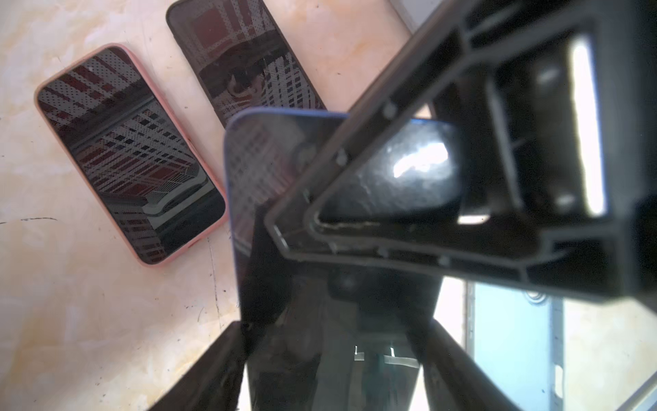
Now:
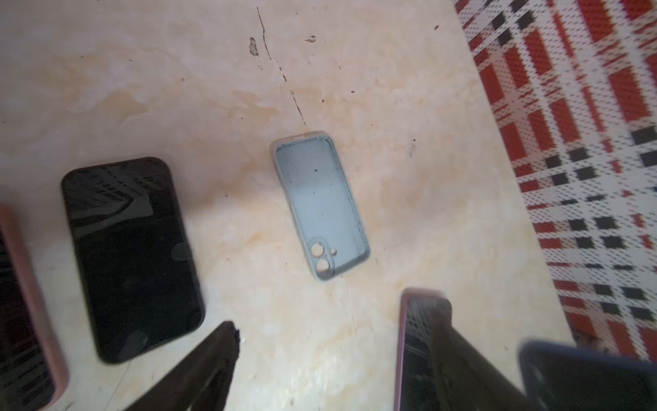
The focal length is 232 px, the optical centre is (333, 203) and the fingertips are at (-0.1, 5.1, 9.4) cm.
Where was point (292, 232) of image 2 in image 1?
[401, 32]
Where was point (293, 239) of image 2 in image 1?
[404, 40]
